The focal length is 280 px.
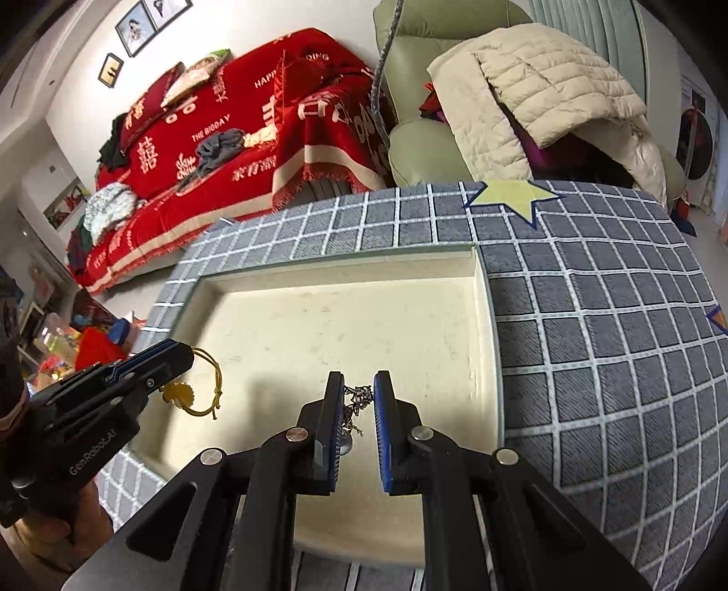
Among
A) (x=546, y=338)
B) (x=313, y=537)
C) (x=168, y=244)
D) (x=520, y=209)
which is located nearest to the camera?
(x=313, y=537)

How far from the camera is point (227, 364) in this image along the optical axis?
9.31 inches

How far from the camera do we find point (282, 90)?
28.74 inches

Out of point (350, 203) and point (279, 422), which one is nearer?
point (279, 422)

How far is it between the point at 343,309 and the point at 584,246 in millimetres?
244

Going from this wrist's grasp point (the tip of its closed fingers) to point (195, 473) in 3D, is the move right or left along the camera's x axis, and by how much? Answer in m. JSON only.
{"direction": "left", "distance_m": 0.041}

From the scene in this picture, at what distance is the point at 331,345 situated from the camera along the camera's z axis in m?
0.218

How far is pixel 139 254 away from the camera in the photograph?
47.46 inches

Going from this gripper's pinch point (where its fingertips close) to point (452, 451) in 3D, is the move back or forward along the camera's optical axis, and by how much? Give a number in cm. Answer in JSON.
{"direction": "back", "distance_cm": 6.5}

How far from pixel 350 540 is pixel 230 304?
25.5 centimetres

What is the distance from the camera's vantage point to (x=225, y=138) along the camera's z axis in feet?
3.516

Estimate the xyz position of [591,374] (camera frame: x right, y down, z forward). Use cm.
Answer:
(16.5, 4.5, 14.0)

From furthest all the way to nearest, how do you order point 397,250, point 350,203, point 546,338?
point 350,203
point 397,250
point 546,338

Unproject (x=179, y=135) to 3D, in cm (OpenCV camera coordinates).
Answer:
(-110.1, -109.1, 122.3)

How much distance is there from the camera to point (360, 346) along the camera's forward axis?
0.210 meters

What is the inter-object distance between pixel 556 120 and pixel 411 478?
53.5 cm

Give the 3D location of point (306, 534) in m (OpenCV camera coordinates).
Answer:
(-0.031, 0.142, 0.133)

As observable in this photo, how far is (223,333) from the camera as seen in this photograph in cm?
26.3

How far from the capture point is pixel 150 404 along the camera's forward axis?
20.5 cm

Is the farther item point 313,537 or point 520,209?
point 520,209

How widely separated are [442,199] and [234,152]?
116.7 cm

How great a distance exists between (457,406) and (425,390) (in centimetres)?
2.4

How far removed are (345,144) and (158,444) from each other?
0.804 m

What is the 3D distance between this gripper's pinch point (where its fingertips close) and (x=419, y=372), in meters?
0.070

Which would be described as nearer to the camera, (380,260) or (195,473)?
(195,473)

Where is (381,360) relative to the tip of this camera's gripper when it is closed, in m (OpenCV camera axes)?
(0.017, -0.001, 0.069)

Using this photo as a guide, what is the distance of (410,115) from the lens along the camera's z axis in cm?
71.9
